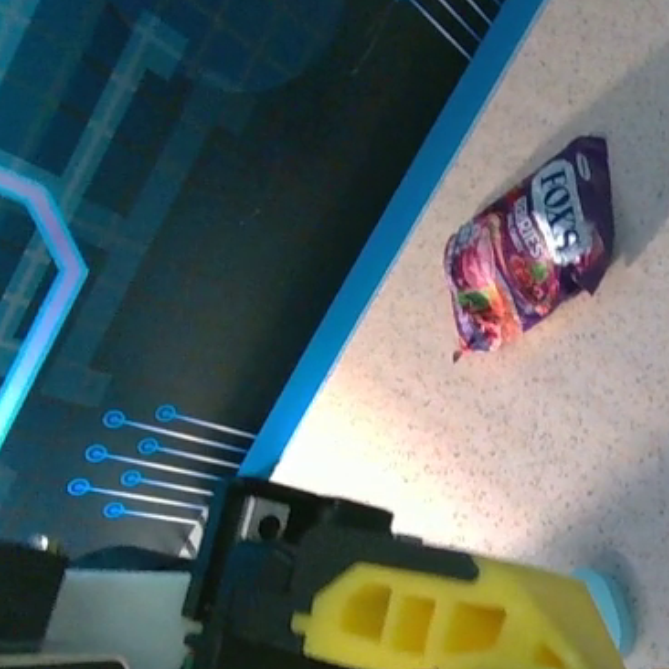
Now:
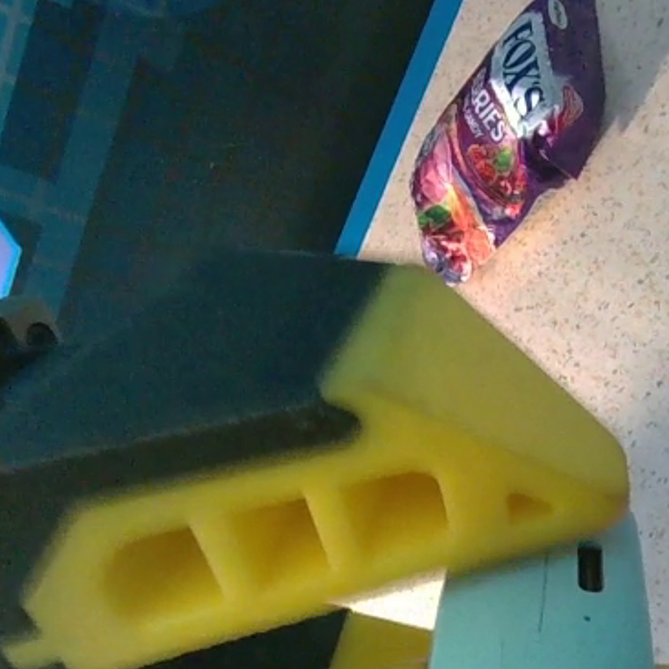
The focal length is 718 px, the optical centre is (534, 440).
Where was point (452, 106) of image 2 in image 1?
[493, 216]
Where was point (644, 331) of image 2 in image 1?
[639, 416]
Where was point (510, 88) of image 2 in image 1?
[552, 224]
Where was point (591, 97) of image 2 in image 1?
[608, 239]
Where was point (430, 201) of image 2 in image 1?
[470, 287]
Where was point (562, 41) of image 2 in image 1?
[587, 191]
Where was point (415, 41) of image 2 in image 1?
[432, 123]
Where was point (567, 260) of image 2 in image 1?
[579, 351]
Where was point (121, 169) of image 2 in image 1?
[183, 209]
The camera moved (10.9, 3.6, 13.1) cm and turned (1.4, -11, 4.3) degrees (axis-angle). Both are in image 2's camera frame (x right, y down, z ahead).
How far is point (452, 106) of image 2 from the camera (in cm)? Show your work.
In image 1: (493, 216)
Lens distortion: small
Corrected for the turn = (493, 216) rotated by (-1.4, 11, -4.3) degrees = (615, 233)
Shift in x = 615 - 452 = 163 px
Pixels from centre = 615 - 534 = 81 px
Depth = (focal length * move right - pixels from centre * move ahead) / shift = (718 * 10.9 - 81 * 13.1) / 163 = (7826.2 - 1061.1) / 163 = 6765.1 / 163 = 41.5 cm
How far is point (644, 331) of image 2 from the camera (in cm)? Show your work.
In image 1: (639, 416)
Lens distortion: small
Corrected for the turn = (639, 416) rotated by (-1.4, 11, -4.3) degrees = (784, 419)
Shift in x = 784 - 644 = 140 px
Pixels from centre = 784 - 534 = 250 px
Depth = (focal length * move right - pixels from centre * move ahead) / shift = (718 * 10.9 - 250 * 13.1) / 140 = (7826.2 - 3275) / 140 = 4551.2 / 140 = 32.5 cm
